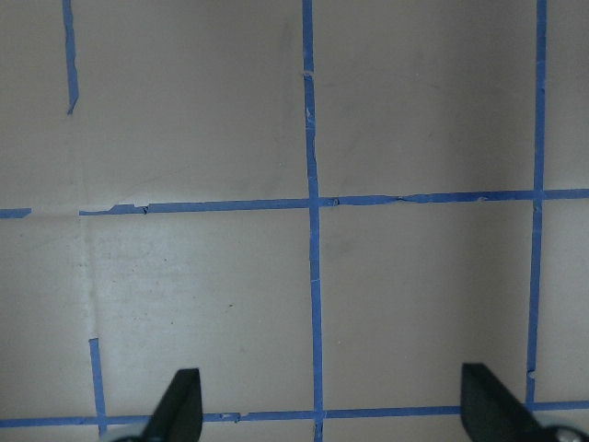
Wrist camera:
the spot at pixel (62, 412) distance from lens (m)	0.482
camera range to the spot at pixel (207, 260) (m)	0.462
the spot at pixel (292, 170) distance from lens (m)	0.451
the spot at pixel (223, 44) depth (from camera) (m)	0.435
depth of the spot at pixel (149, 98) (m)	0.442
